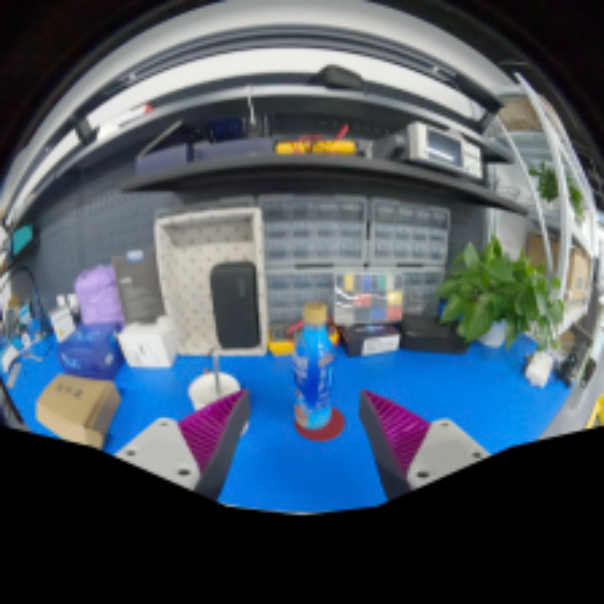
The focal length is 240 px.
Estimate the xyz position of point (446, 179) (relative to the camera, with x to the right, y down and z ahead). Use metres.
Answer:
(0.331, -0.281, 0.415)

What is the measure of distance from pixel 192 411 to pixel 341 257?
511 millimetres

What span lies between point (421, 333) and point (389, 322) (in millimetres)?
100

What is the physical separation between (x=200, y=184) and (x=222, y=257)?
0.27m

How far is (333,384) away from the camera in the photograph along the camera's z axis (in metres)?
0.48

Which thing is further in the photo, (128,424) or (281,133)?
(281,133)

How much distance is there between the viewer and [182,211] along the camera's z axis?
51.8 cm

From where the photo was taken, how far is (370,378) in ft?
1.60

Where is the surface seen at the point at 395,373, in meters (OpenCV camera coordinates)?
(0.212, 0.168, 0.499)

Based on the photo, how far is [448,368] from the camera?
0.50 m

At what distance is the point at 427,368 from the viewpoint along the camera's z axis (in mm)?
507

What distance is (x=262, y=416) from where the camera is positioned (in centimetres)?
39.1

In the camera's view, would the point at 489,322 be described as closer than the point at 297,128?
Yes

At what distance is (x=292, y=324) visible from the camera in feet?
2.14

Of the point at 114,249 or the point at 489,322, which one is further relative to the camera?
the point at 114,249

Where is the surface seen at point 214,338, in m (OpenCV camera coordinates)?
(-0.253, 0.107, 0.630)

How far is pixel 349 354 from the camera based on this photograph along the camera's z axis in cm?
56.3

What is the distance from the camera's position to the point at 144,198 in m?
0.62

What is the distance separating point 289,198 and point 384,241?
0.908 ft

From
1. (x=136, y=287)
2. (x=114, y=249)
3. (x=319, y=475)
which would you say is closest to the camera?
(x=319, y=475)

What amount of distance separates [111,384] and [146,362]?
0.487 ft

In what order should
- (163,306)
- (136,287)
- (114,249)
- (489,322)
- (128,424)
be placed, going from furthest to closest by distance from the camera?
(114,249), (163,306), (136,287), (489,322), (128,424)

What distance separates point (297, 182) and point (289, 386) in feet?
1.91
